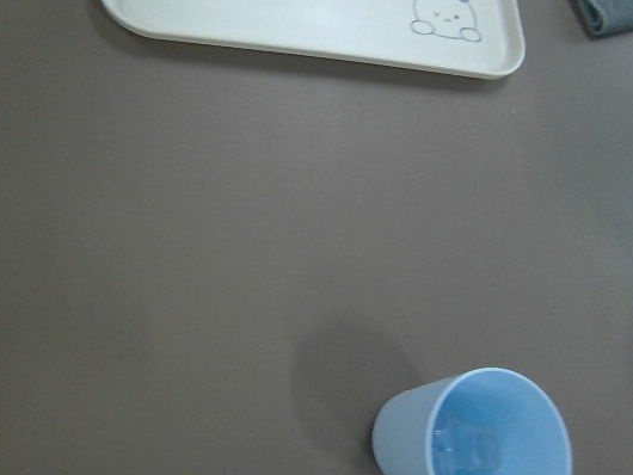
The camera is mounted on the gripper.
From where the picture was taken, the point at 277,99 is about 363 mm away.
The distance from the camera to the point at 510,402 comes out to 287 mm.
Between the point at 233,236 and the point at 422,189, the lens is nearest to the point at 233,236.
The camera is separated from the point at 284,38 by 374 mm.
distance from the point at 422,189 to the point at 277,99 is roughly 113 mm
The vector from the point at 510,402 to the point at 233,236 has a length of 176 mm.
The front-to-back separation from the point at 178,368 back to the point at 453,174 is 94 mm.
